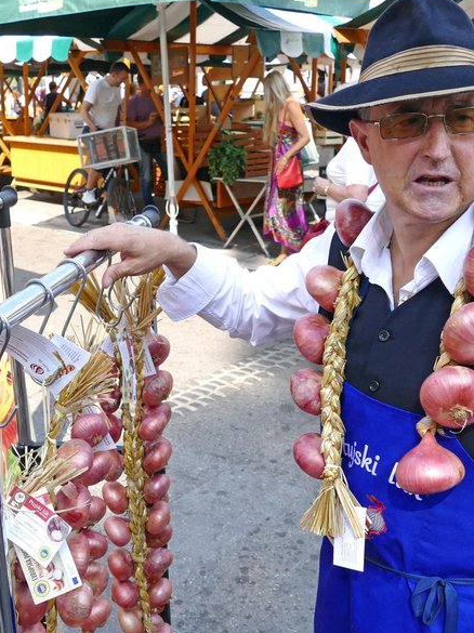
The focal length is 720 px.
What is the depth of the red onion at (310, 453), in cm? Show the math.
Edge pixels: (308, 432), (315, 479)
Actual size: about 8.7 cm
Apparent size = sqrt((315 - 308)^2 + (479 - 432)^2) = 48 px
Depth = focal length * actual size / apparent size = 720 * 8.7 / 48 = 130.5 cm
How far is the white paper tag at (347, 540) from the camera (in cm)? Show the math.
Edge pixels: (356, 507), (352, 570)
Actual size: about 11.1 cm
Apparent size = sqrt((356 - 352)^2 + (570 - 507)^2) = 63 px
Depth = focal length * actual size / apparent size = 720 * 11.1 / 63 = 126.9 cm
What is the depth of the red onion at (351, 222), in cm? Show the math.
Edge pixels: (363, 202), (338, 237)
Actual size: about 8.6 cm
Apparent size = sqrt((363 - 338)^2 + (237 - 202)^2) = 43 px
Depth = focal length * actual size / apparent size = 720 * 8.6 / 43 = 144.0 cm
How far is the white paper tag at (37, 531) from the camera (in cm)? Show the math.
Edge pixels: (6, 498), (66, 542)
Actual size: about 11.5 cm
Apparent size = sqrt((66 - 6)^2 + (542 - 498)^2) = 74 px
Depth = focal length * actual size / apparent size = 720 * 11.5 / 74 = 111.9 cm
